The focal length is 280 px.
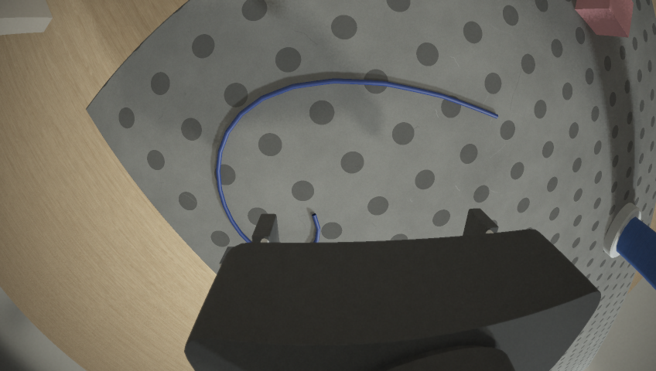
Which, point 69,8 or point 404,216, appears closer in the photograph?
point 404,216

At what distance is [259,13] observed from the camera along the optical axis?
0.15 meters

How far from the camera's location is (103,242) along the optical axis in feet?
4.23

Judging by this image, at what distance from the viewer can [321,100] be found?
0.18 m

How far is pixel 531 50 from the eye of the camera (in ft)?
0.54

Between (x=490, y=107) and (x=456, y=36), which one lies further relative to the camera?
(x=490, y=107)

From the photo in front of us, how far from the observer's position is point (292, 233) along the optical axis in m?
0.22

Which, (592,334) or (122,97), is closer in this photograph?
(122,97)

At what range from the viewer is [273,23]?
0.506 ft

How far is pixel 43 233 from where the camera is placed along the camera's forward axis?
1.25m

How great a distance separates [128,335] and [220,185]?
2.54 metres

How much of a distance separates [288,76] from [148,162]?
12.8cm

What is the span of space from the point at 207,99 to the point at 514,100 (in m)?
0.23

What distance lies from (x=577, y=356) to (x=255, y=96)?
3.468ft

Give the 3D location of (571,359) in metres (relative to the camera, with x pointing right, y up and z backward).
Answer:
(0.732, -0.525, -0.487)

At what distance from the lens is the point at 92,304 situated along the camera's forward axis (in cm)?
154.4

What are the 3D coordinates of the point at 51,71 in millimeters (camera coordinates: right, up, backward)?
(-1453, 599, -851)
